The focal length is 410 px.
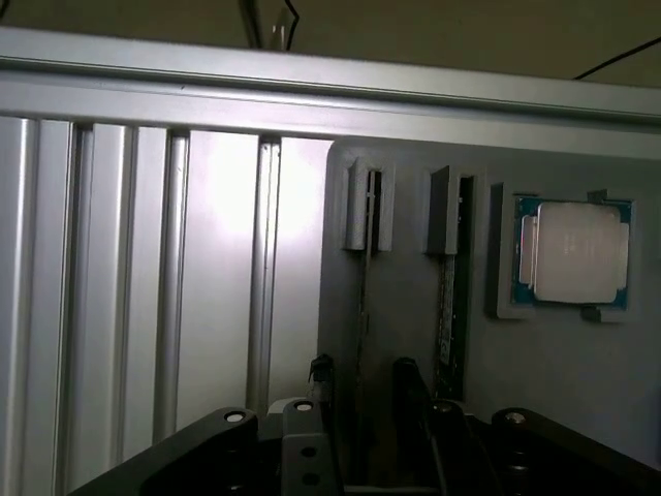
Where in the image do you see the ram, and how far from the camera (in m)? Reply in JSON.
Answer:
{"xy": [365, 300], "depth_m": 0.164}

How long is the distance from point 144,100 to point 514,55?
1160mm

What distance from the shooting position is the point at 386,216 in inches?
5.97

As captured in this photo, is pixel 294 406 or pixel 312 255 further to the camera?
pixel 312 255

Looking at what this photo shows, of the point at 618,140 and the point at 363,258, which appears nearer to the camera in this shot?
the point at 363,258

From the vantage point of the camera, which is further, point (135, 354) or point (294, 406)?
point (135, 354)

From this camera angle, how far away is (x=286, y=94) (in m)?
0.18

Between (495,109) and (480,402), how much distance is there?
0.14 m

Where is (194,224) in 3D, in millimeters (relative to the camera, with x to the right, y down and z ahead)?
(-58, -12, 176)

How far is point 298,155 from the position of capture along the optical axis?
178mm

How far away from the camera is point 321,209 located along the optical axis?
0.18 meters

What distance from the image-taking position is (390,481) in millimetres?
173

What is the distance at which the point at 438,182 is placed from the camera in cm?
16.6

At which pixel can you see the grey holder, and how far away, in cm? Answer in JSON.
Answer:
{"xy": [442, 212], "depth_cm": 15.9}

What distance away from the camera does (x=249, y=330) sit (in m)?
0.18

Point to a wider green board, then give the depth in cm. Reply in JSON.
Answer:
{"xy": [445, 321], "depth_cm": 16.7}

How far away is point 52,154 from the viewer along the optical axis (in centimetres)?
17.0

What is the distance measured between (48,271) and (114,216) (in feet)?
0.12

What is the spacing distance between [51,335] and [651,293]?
0.27 meters

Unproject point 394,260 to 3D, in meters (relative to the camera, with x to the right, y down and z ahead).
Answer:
(0.028, 0.004, 0.175)

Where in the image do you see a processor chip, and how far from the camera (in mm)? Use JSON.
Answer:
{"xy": [574, 253], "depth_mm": 168}
